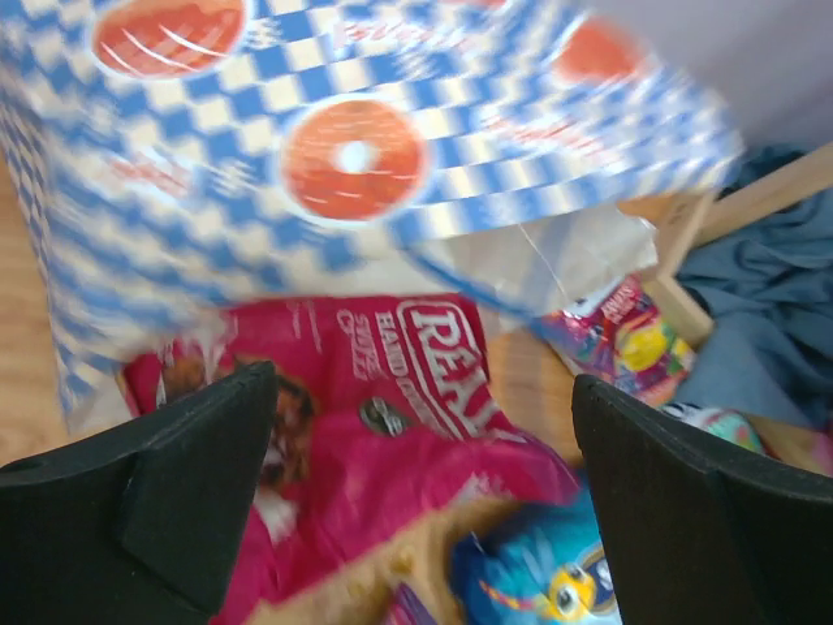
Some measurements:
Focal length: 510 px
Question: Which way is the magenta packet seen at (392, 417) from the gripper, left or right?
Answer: Left

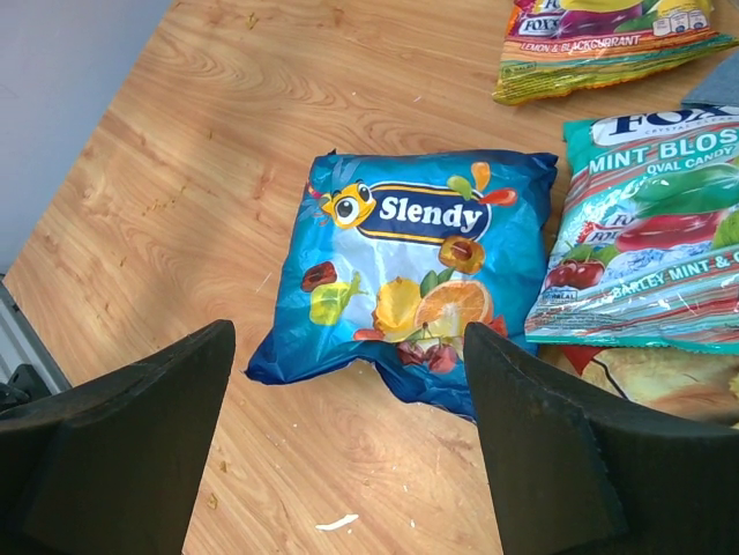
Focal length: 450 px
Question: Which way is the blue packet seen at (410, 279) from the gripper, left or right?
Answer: Right

